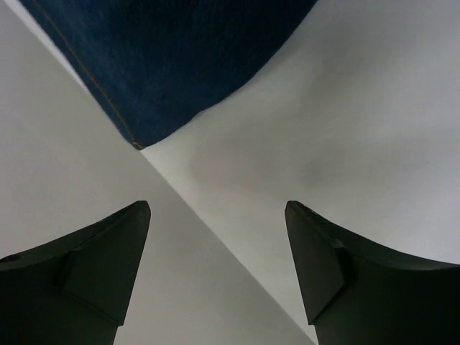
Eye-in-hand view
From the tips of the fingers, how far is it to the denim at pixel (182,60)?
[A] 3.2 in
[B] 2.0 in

[A]

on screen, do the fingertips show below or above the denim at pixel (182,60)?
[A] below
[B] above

[A]

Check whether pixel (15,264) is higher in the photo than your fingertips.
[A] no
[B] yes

[A]

